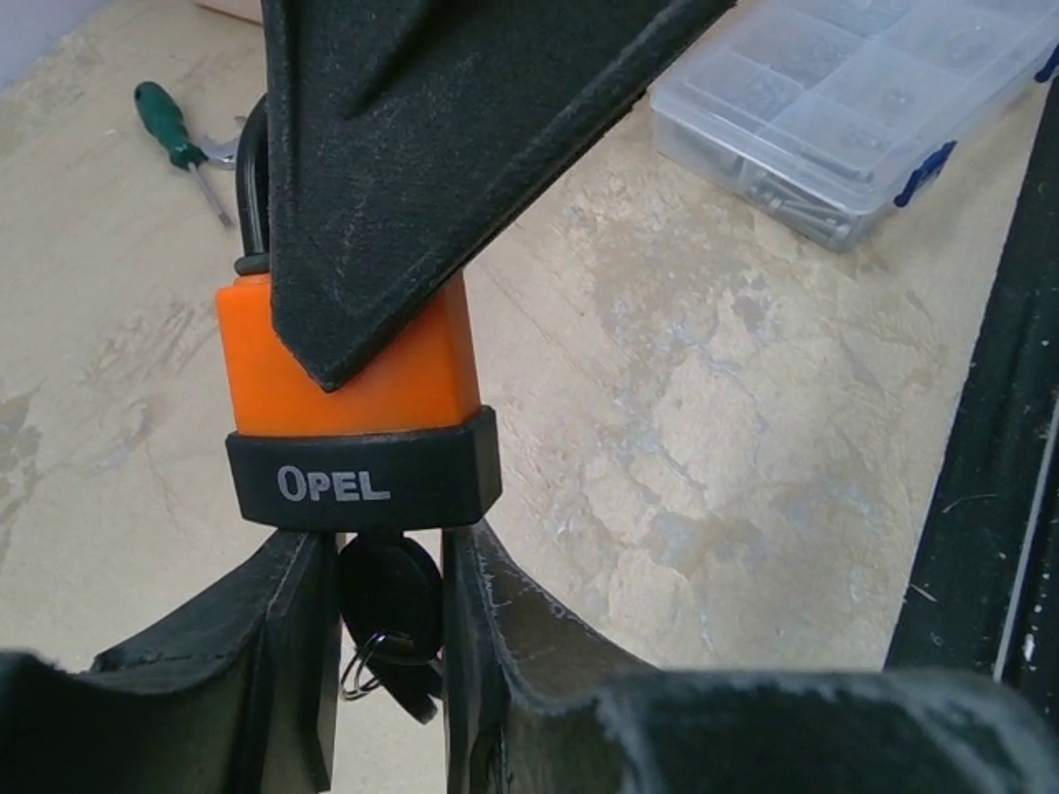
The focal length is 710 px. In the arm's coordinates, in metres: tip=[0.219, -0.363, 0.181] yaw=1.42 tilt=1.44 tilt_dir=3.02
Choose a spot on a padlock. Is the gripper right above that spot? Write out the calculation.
Padlock: pixel (368, 455)
Spot straight below the gripper: (396, 519)
Gap right in the image ≈ 0.007 m, after correcting for the viewing angle (in raw pixels, the point is left of the landing spot)
Gap up in the image ≈ -0.010 m, after correcting for the viewing angle (in raw pixels, the point is above the landing spot)
Image right, in the arm's axes = (cos(yaw), sin(yaw)) = (cos(1.42), sin(1.42)) = (0.150, 0.989)
Image up, in the arm's axes = (-sin(yaw), cos(yaw)) = (-0.989, 0.150)
Move = gap right × image right + gap up × image up = 0.007 × (0.150, 0.989) + (-0.010) × (-0.989, 0.150) = (0.011, 0.005) m
New position = tip + move = (0.219, -0.363) + (0.011, 0.005) = (0.230, -0.358) m
Length of the move = √(0.011² + 0.005²) = 0.012 m
Lined up (within 0.02 m)? 0.012 < 0.02, so yes
